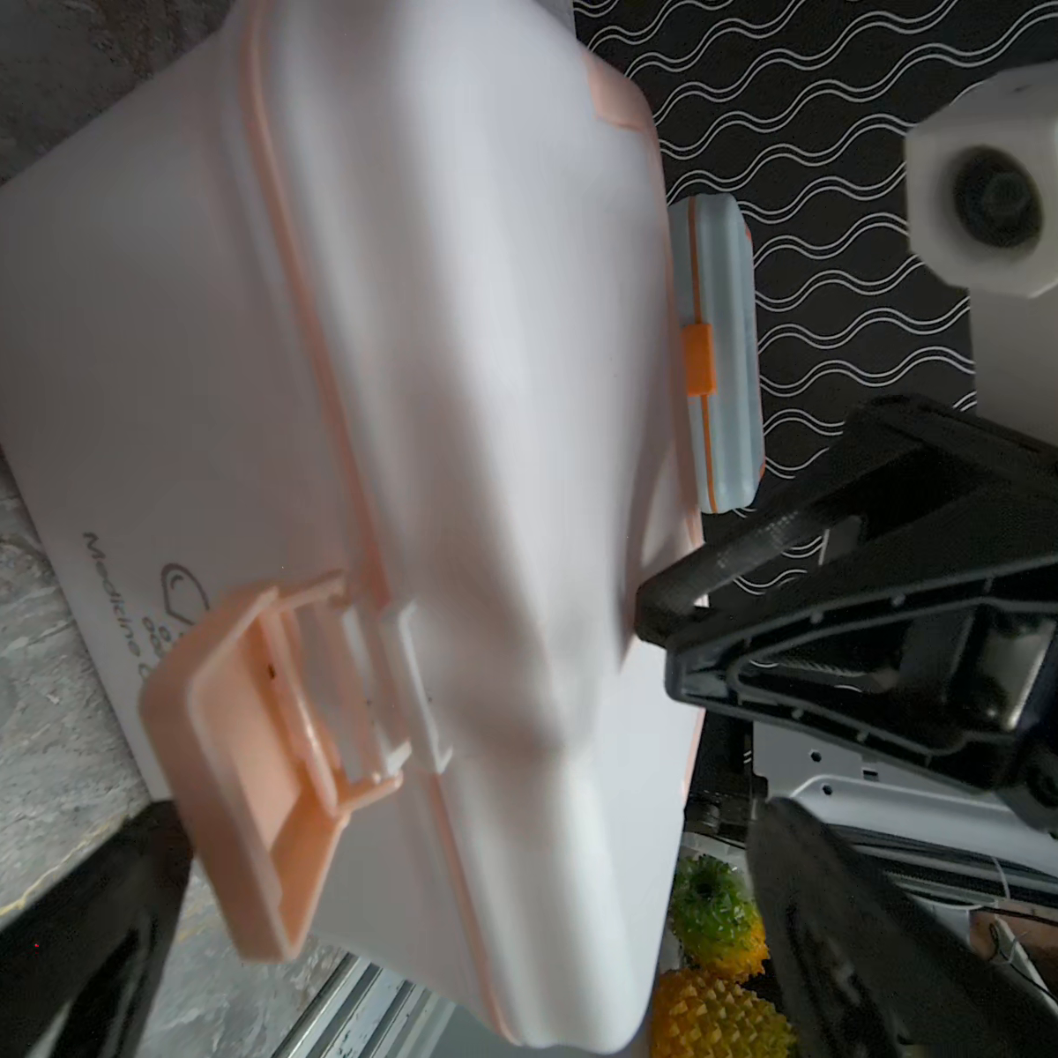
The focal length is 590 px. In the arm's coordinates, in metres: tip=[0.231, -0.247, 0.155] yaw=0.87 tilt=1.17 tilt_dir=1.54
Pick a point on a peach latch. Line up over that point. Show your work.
Peach latch: at (270, 821)
Spot straight below the gripper: (356, 811)
Offset right in the image ≈ -0.022 m
Offset up in the image ≈ 0.005 m
Image right, in the arm's axes = (cos(yaw), sin(yaw)) = (cos(0.87), sin(0.87)) = (0.645, 0.764)
Image up, in the arm's axes = (-sin(yaw), cos(yaw)) = (-0.764, 0.645)
Move = offset right × image right + offset up × image up = -0.022 × (0.645, 0.764) + 0.005 × (-0.764, 0.645) = (-0.018, -0.014) m
New position = tip + move = (0.231, -0.247) + (-0.018, -0.014) = (0.213, -0.261) m
Distance to move = √((-0.018)² + (-0.014)²) = 0.023 m
Already lined up (within 0.02 m)? 0.023 ≥ 0.02, so no
